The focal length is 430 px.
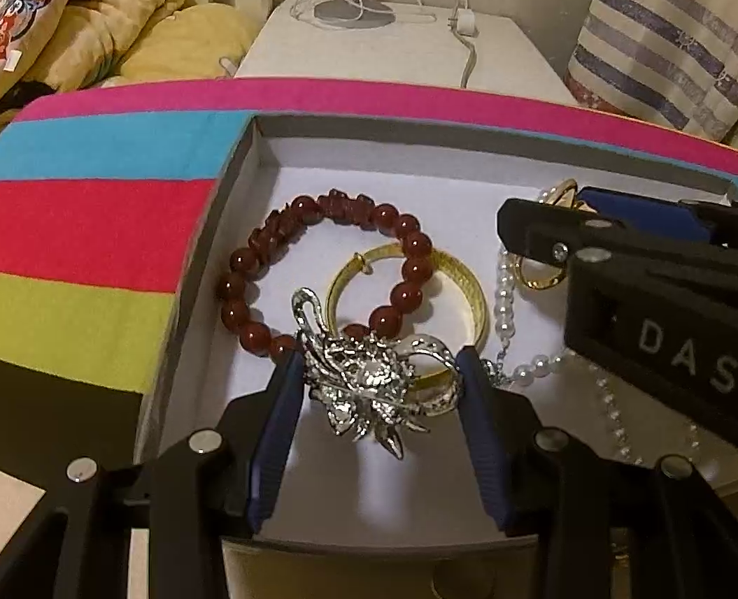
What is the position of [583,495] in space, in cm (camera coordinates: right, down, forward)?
(3.7, 3.6, 6.4)

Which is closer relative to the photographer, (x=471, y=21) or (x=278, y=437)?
(x=278, y=437)

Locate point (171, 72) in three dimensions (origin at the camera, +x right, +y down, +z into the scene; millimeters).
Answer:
(-307, -339, 544)

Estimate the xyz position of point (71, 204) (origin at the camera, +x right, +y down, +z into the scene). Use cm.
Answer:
(-15.6, -4.5, 18.3)

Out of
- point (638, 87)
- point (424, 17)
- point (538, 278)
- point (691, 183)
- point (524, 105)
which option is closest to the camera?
point (538, 278)

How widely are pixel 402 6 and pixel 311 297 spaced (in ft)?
2.725

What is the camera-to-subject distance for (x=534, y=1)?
72.3 centimetres

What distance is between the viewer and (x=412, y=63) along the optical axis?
56.9 centimetres

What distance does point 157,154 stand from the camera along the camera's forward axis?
20.6 centimetres

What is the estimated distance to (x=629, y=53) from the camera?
507 millimetres

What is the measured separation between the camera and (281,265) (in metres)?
0.170

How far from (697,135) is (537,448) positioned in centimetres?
58.3

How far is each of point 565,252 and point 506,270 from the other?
0.068 meters

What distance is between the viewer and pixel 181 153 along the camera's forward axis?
20.8cm

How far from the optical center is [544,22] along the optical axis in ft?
2.497

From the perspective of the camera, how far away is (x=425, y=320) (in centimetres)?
16.0

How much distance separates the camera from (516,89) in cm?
55.6

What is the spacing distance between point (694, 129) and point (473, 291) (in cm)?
52.9

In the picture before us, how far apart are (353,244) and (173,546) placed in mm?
140

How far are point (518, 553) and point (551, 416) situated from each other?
50 millimetres

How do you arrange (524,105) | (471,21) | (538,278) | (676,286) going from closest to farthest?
(676,286) < (538,278) < (524,105) < (471,21)

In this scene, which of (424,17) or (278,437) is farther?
(424,17)

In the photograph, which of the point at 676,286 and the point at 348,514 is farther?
the point at 348,514
